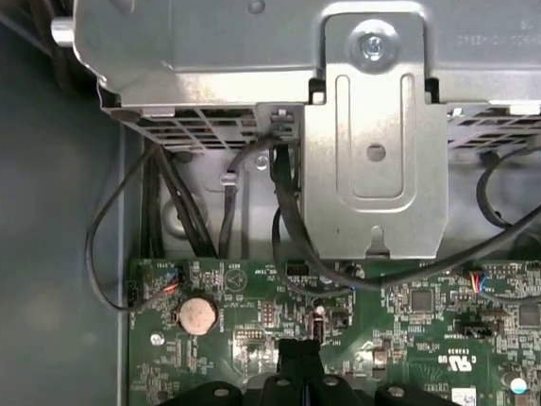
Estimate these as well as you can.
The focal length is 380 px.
How far is the round coin battery at pixel (x=198, y=313) from me, looking through this camera (m)? Reply in plain English. Around 0.202m.
How far is the point at (x=470, y=7) from me, looking through this camera (m)? Reply in plain English. Around 0.127m.
How far is the grey metal drive cage at pixel (x=367, y=117) from me, looking through this camera (m)? Reply in plain English. Around 0.127m.
How far is the point at (x=161, y=246) from me, looking through this camera (m)? Reply in plain English. Around 0.227m.
How far is the point at (x=413, y=113) from me, looking through this camera (m)? Reply in plain English. Around 0.127m.
How far is the point at (x=214, y=122) from me, looking through this camera (m)? Reply in plain English. Around 0.157m.
Checking: how far is the round coin battery at pixel (x=198, y=313) from the grey metal drive cage at pixel (x=367, y=117) (m)? Reply in plain English. About 0.137m.
